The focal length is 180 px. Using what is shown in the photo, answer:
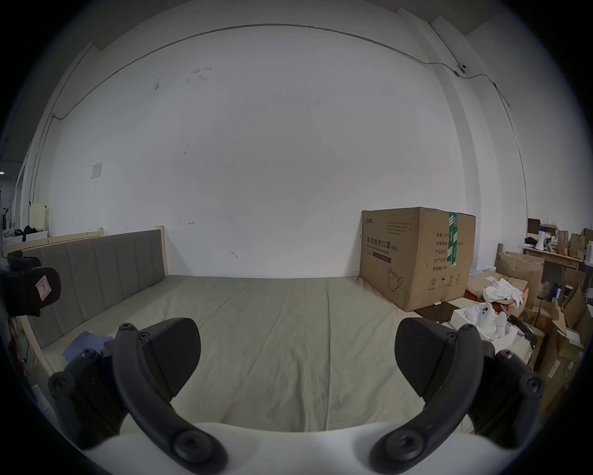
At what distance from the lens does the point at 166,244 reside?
1127mm

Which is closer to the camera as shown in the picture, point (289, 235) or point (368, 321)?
point (368, 321)

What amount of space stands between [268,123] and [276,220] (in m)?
0.727

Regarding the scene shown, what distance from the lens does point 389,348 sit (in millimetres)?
458

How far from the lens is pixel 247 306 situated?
775 millimetres

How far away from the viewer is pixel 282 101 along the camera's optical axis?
1093 millimetres

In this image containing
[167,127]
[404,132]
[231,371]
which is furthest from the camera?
[404,132]

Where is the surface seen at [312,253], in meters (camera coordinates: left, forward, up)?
(-0.112, 1.240, -0.109)

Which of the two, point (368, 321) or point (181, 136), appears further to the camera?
point (181, 136)

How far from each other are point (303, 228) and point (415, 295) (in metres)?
0.819

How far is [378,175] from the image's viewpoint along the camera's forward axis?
1.217m

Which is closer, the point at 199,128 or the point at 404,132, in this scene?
the point at 199,128

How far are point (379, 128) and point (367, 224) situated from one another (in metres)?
0.831

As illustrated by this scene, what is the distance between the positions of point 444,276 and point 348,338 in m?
0.623

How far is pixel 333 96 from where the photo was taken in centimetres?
111.5

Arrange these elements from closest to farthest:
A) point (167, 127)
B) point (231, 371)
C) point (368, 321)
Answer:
point (231, 371) → point (368, 321) → point (167, 127)

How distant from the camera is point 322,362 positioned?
1.410 feet

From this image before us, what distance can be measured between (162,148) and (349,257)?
1.754 m

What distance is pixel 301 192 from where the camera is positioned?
1188 millimetres

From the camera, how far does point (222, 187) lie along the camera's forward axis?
3.714 feet

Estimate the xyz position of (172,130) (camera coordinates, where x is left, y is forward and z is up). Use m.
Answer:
(1.028, 1.033, 0.886)

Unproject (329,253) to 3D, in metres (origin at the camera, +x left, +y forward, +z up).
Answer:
(-0.243, 1.255, -0.114)

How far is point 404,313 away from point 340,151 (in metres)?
1.125
